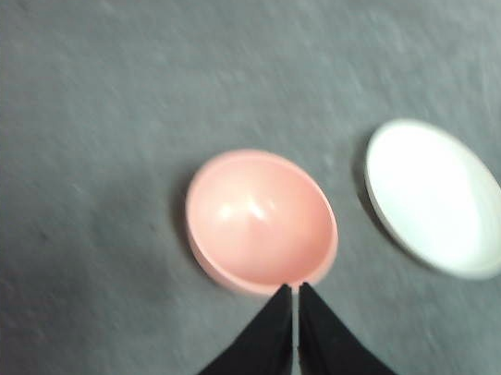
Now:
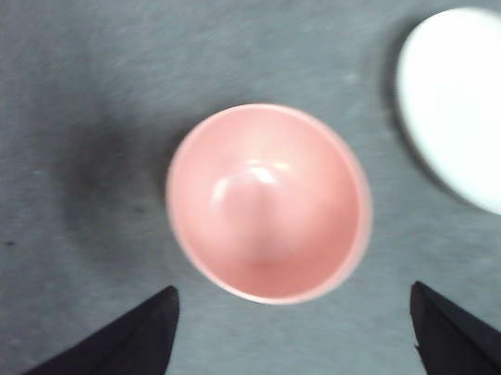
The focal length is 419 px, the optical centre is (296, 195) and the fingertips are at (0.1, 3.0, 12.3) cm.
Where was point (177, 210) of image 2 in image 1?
[192, 219]
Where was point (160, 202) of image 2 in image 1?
[171, 225]
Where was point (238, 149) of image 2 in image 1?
[241, 188]
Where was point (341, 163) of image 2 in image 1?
[319, 205]
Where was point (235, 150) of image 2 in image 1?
[238, 188]
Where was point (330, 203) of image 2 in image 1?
[306, 237]
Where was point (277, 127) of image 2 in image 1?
[273, 174]
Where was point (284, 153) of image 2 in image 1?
[275, 196]
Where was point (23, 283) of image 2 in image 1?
[48, 268]
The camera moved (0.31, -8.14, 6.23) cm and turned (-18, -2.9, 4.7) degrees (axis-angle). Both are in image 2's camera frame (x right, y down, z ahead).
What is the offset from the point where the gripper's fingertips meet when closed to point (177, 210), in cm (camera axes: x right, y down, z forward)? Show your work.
Same point in image 1: (192, 219)
Lens distortion: small
Without the rotation = (192, 219) rotated by (18, 2.9, -4.7) degrees = (209, 93)
Disparity in y = 93 - 210 = -117 px
Pixels from centre = 93 - 195 = -102 px
Depth = (focal length · move down - pixels from centre · move ahead) / disparity = (419 · (-8.14) - (-102) · 6.23) / (-117) = (-3410.66 - (-635.46)) / (-117) = -2775.2 / (-117) = 23.7 cm
Right of the camera = (x - centre x) · depth / focal length = (177 - 296) · 23.7 / 419 = -6.7 cm
Down from the camera = (y - centre y) · depth / focal length = (210 - 195) · 23.7 / 419 = 0.8 cm
From the fingertips = (right, down, depth) - fingertips = (-6.7, 0.8, 23.7) - (0.1, 3.0, 12.3) = (-6.8, -2.2, 11.4) cm
Is that point where the fingertips would close? no
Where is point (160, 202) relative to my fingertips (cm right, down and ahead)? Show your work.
Same point in image 1: (171, 225)
Lens distortion: small
Without the rotation = (171, 225) rotated by (18, 2.9, -4.7) degrees = (189, 101)
Disparity in y = 101 - 202 = -101 px
Pixels from centre = 101 - 195 = -94 px
Depth = (focal length · move down - pixels from centre · move ahead) / disparity = (419 · (-8.14) - (-94) · 6.23) / (-101) = (-3410.66 - (-585.62)) / (-101) = -2825.04 / (-101) = 28.0 cm
Right of the camera = (x - centre x) · depth / focal length = (160 - 296) · 28.0 / 419 = -9.1 cm
Down from the camera = (y - centre y) · depth / focal length = (202 - 195) · 28.0 / 419 = 0.5 cm
From the fingertips = (right, down, depth) - fingertips = (-9.1, 0.5, 28.0) - (0.1, 3.0, 12.3) = (-9.2, -2.5, 15.7) cm
Is that point where the fingertips would close? no
